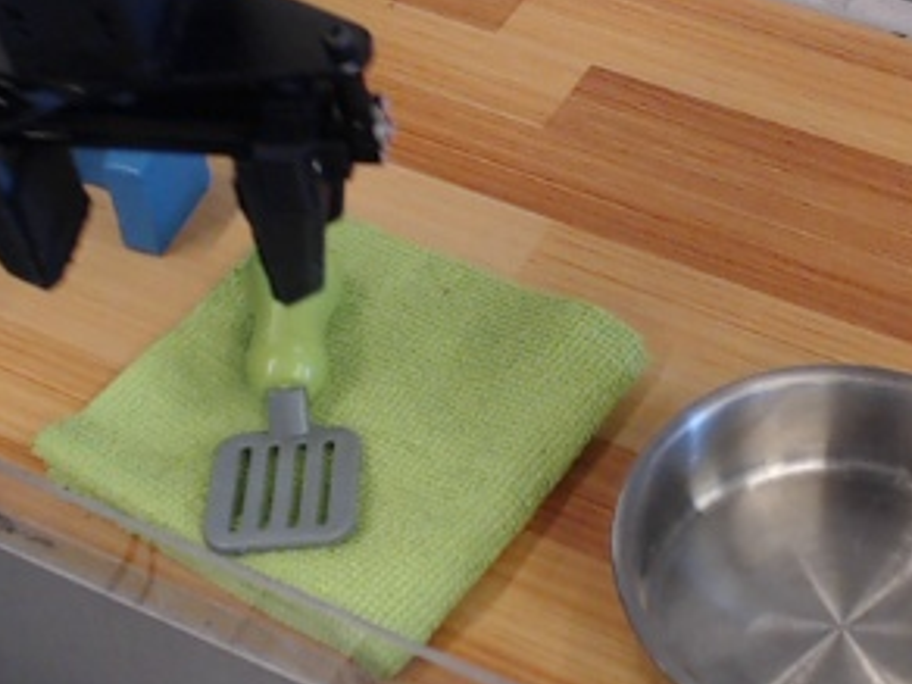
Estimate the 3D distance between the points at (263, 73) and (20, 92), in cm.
5.9
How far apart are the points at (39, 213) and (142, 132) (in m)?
0.041
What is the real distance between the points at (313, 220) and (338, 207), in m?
0.033
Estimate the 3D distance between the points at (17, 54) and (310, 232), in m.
0.064
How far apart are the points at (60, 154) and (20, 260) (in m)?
0.025
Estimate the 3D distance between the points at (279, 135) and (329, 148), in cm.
1.2
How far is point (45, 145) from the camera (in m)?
0.375
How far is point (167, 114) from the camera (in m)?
0.366
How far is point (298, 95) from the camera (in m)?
0.357
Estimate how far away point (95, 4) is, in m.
0.332
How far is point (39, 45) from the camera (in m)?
0.342
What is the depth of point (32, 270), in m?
0.396
